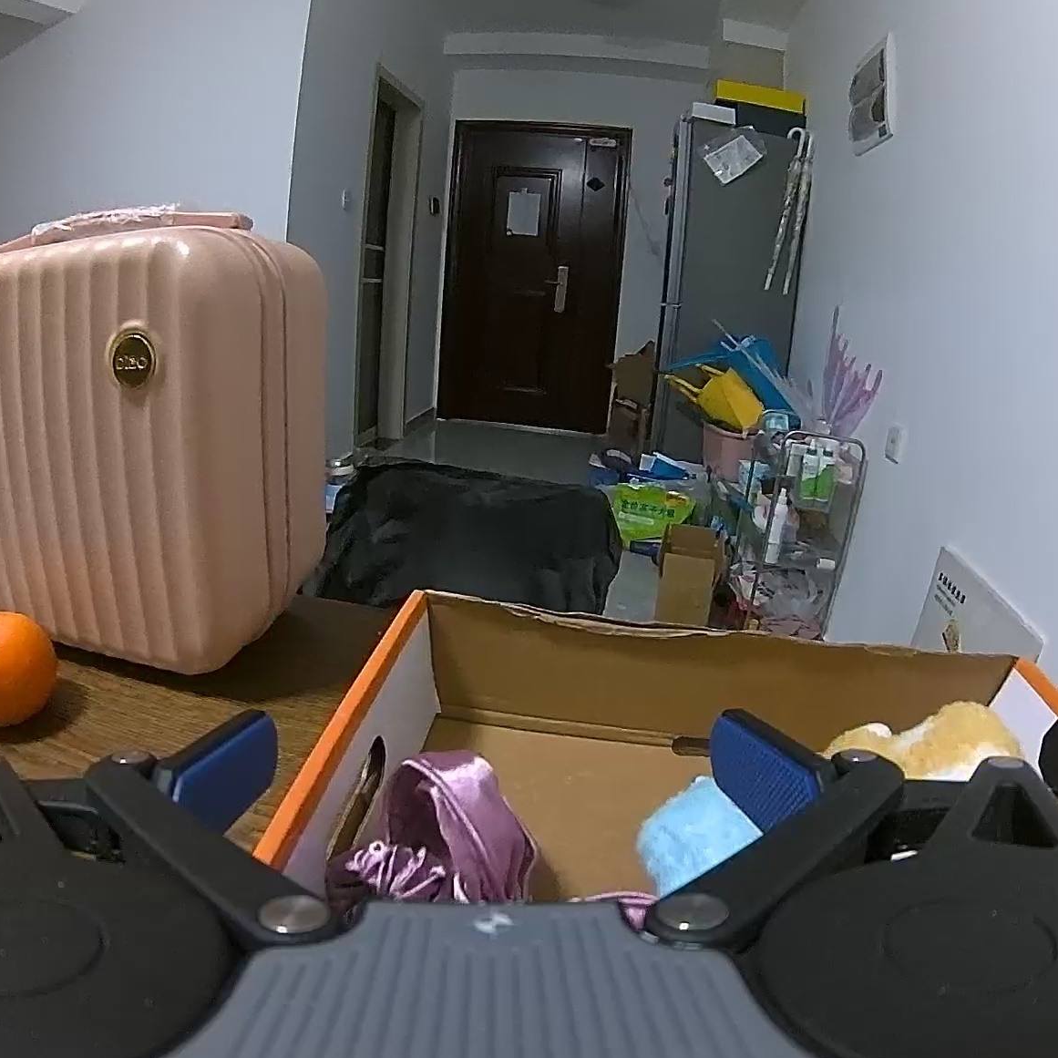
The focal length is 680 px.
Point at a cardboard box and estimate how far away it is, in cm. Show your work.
Position in the image: (693, 559)
Endpoints: (660, 573), (720, 578)
Size in pixels = √((720 - 660)² + (578 - 573)²) = 60 px
True size ≈ 18.0 cm
Depth = focal length × true size / size in pixels = 680 × 18.0 / 60 = 204.0 cm
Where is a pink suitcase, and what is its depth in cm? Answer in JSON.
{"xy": [101, 402], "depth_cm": 28.1}
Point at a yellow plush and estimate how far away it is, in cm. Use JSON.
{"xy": [962, 735], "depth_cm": 20.4}
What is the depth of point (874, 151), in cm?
156.6
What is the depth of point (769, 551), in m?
1.847
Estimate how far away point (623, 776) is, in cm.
31.0
